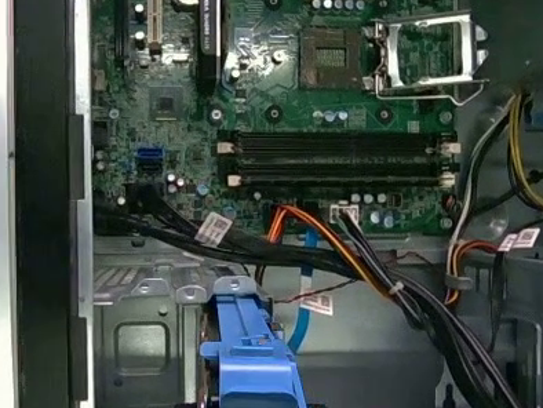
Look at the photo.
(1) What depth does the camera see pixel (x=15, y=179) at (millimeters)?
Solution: 189mm
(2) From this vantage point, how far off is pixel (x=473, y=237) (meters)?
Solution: 0.395m
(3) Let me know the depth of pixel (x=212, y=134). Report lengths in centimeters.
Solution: 35.8cm
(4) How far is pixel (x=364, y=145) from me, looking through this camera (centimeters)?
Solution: 37.1cm
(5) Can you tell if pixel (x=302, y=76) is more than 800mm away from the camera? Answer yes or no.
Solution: no
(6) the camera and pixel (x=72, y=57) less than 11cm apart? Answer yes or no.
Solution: no
